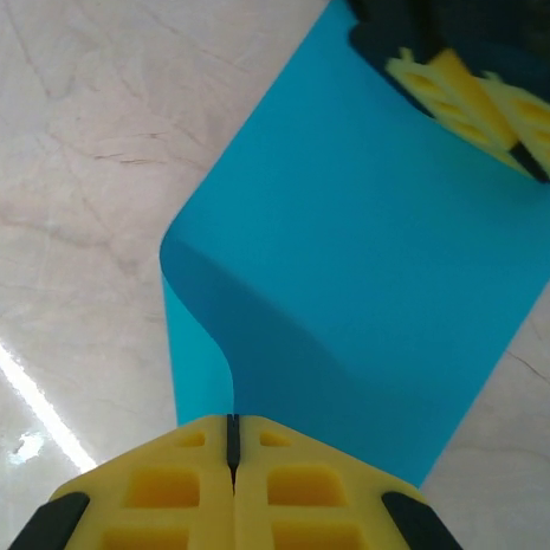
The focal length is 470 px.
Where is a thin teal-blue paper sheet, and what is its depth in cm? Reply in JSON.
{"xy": [357, 263], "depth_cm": 12.9}
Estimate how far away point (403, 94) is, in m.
0.124
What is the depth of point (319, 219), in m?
0.132
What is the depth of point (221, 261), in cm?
13.4
